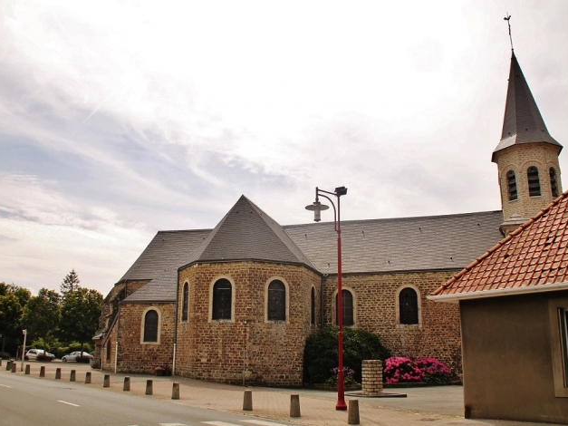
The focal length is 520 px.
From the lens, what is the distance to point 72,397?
15.3 metres

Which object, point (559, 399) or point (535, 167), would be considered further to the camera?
point (535, 167)

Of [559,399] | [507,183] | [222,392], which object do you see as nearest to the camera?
[559,399]

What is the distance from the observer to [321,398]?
1719 centimetres

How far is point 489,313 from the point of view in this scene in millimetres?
10029

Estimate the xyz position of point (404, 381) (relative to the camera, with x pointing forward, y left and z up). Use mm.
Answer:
(22048, -5125, -7150)

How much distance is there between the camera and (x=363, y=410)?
13.8m

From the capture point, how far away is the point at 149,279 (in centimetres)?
3055

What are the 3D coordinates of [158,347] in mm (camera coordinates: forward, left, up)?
(25827, 6138, -6616)

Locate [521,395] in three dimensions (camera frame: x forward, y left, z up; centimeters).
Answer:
(933, -430, -331)

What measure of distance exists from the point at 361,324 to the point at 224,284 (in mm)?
7591

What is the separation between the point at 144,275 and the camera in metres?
30.9

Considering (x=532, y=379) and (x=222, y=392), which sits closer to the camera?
(x=532, y=379)

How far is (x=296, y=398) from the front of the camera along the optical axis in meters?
12.4

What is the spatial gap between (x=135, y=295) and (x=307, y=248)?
954 cm

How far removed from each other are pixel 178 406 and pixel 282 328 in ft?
29.3

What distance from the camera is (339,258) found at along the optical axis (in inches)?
574

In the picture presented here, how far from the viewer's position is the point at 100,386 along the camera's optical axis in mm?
20320

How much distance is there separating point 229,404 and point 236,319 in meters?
7.27

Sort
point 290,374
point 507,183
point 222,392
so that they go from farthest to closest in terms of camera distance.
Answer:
point 507,183, point 290,374, point 222,392

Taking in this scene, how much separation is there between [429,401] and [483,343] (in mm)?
6349

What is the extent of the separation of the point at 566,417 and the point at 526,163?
19.2m

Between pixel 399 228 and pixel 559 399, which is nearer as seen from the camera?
pixel 559 399
